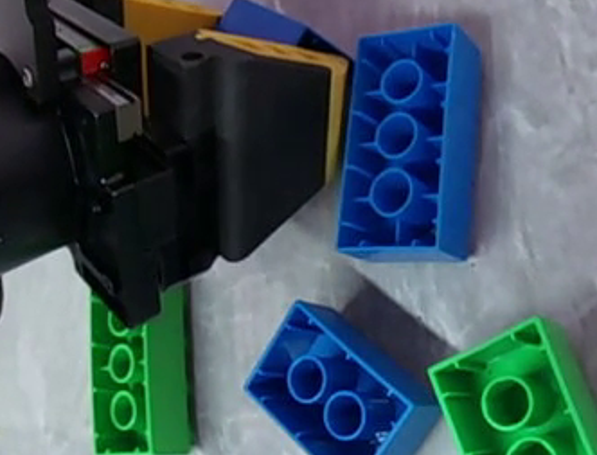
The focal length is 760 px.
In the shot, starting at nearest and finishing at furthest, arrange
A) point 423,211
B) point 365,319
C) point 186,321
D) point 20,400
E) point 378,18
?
point 423,211 → point 365,319 → point 378,18 → point 186,321 → point 20,400

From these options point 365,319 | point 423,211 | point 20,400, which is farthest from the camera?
point 20,400

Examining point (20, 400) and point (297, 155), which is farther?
point (20, 400)

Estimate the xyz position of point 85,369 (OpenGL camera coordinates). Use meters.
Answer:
(-0.089, -0.056, -0.299)

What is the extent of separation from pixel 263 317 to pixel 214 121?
8.3cm

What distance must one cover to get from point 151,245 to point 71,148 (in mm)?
32

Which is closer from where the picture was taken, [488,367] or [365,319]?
[488,367]

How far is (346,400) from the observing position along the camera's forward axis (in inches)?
8.00

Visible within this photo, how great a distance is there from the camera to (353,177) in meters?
0.21

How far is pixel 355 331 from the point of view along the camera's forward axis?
0.22 metres

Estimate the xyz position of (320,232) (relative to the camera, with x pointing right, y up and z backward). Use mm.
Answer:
(7, -2, -242)

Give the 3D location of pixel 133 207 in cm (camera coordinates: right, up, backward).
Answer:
(-3.9, 0.5, -17.5)

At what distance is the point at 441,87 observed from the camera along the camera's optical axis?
0.681 ft

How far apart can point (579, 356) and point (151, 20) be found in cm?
16.5

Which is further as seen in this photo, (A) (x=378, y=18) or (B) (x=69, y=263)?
(B) (x=69, y=263)

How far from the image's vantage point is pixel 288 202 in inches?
8.35

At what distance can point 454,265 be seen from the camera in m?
0.21

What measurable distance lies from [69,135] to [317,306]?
0.09 m

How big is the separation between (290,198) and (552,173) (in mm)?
73

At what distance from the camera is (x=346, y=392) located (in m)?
0.20

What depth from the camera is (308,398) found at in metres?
0.21

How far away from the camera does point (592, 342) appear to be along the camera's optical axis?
18.4cm

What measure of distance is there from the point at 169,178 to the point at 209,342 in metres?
0.10
